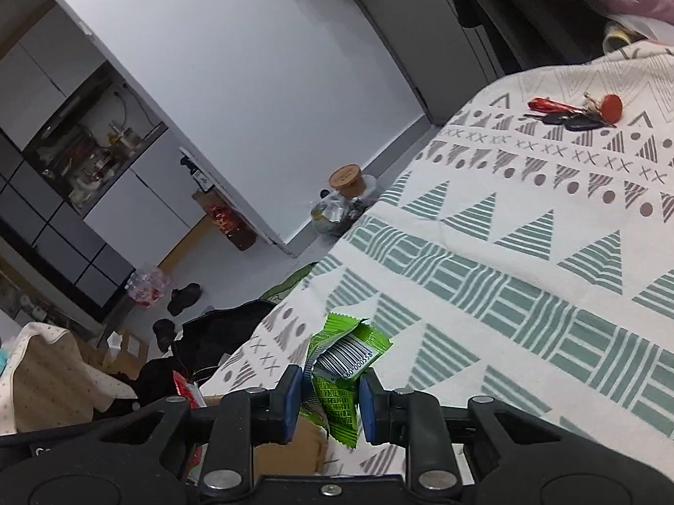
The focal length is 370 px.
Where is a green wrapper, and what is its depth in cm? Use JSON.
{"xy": [346, 346], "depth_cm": 13.8}
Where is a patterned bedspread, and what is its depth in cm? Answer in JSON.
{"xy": [537, 266], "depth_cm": 29.9}
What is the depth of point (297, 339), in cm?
44.1
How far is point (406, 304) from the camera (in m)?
0.381
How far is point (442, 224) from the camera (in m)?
0.414
